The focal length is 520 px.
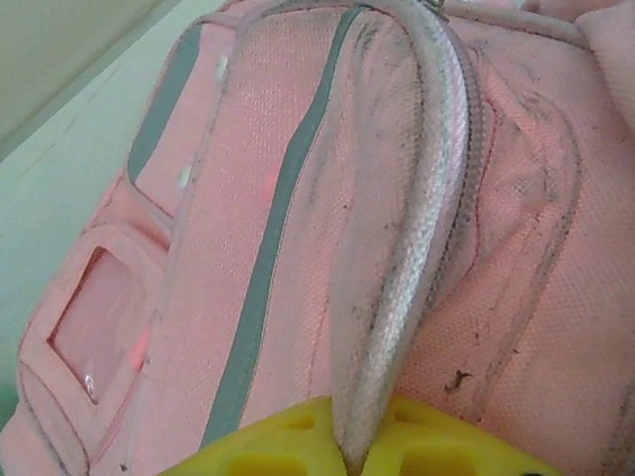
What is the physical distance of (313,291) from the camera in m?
0.098

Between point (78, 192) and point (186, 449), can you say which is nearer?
point (186, 449)

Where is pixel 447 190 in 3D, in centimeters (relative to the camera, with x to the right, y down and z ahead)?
(1.8, -0.7, 7.2)

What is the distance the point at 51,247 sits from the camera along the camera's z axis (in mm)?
427

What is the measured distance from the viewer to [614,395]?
7.6 centimetres

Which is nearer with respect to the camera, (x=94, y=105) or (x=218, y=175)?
(x=218, y=175)

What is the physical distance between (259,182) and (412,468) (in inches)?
2.81

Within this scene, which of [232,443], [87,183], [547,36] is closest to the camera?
[232,443]

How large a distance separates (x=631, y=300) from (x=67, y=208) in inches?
17.18

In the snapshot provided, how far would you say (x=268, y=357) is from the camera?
0.106 meters

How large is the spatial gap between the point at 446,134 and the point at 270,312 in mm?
54

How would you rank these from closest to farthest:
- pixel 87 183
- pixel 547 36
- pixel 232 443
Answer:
1. pixel 232 443
2. pixel 547 36
3. pixel 87 183

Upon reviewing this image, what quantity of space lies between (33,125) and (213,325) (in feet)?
1.470

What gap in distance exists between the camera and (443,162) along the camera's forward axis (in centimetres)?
7.2

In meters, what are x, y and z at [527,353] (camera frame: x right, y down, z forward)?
(0.034, 0.019, 0.082)

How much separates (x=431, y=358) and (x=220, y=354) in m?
0.053

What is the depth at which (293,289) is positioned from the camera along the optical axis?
103 mm

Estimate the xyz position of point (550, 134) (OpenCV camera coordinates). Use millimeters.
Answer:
(41, -18, 87)

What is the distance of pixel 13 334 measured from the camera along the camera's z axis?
0.417 meters

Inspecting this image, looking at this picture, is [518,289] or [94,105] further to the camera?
[94,105]

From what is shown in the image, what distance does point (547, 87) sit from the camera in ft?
0.302

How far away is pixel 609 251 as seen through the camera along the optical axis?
7.9cm

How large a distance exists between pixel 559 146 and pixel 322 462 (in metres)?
0.064
